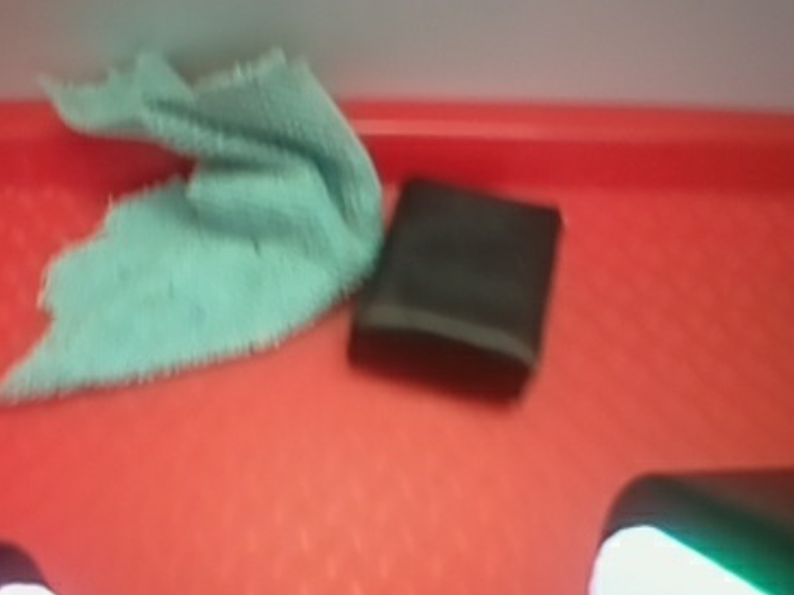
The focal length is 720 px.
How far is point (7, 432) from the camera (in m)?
0.17
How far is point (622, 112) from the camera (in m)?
0.20
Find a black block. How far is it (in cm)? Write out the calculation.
Location: (461, 288)
Edge pixels: (434, 385), (480, 190)
Size in pixels = √((480 - 434)² + (385 - 190)²) = 200 px
True size ≈ 4.9 cm
Depth = focal length × true size / size in pixels = 720 × 4.9 / 200 = 17.6 cm
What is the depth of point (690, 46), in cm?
18.5
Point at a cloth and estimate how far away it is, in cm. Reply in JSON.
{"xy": [212, 234], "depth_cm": 18.7}
